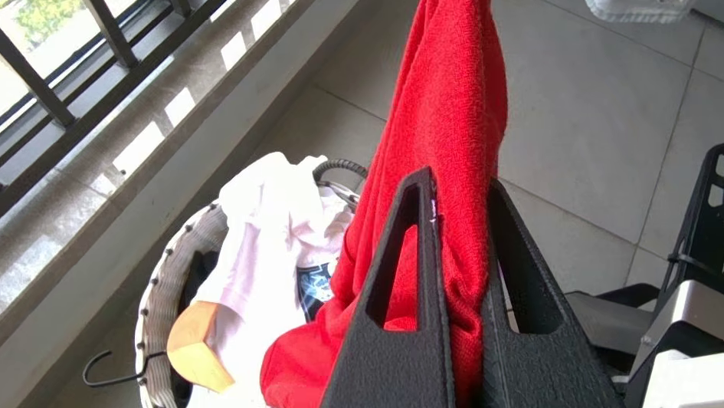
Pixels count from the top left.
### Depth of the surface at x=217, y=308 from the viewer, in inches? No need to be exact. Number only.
26

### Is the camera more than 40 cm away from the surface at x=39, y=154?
Yes.

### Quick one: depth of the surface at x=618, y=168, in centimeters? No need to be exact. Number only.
115

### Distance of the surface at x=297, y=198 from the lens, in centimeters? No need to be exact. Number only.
68

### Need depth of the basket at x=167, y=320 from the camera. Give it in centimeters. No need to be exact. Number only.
67

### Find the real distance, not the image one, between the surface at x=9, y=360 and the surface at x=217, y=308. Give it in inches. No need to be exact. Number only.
13

